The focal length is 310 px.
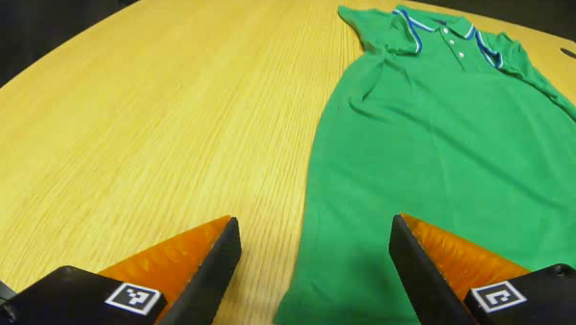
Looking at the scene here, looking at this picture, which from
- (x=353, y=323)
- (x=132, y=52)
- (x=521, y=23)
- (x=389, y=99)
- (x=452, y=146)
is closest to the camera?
(x=353, y=323)

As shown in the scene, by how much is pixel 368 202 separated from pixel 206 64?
24.7cm

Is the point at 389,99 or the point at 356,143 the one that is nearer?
the point at 356,143

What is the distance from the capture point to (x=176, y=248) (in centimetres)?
12.4

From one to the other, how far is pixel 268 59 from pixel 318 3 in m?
0.263

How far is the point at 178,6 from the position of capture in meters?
0.470

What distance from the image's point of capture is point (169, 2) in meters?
0.490

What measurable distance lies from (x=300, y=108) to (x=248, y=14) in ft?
0.912

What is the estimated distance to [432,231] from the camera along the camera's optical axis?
131mm

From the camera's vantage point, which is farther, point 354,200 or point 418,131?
point 418,131

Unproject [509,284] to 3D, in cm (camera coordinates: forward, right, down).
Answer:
(7.3, 6.7, 5.0)

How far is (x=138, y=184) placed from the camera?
0.211m

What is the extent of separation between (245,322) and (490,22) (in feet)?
2.331

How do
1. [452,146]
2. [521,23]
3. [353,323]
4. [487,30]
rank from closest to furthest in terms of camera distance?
[353,323] → [452,146] → [487,30] → [521,23]

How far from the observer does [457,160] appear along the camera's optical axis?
0.746ft

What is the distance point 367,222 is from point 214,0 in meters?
0.524

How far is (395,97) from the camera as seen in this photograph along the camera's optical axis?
0.283m

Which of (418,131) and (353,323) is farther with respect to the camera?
(418,131)

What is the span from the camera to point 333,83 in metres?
0.304

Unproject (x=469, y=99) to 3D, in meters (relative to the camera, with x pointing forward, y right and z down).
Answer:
(0.280, 0.193, -0.068)

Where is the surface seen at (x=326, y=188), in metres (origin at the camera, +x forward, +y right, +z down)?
(0.214, 0.026, 0.021)

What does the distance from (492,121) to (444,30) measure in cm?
25.1

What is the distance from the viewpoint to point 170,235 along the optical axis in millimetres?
186
